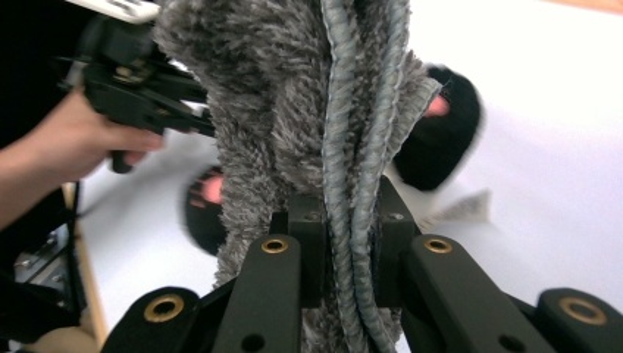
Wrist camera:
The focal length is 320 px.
Prompt: which is deeper pixel (538, 258) or pixel (150, 162)
Response: pixel (150, 162)

Prompt: How much deeper does pixel (484, 183) sit in the image than pixel (570, 271)?
Response: 46 mm

Prompt: Work out how far pixel (617, 172) is from the camera's viewpoint.
Response: 207 mm

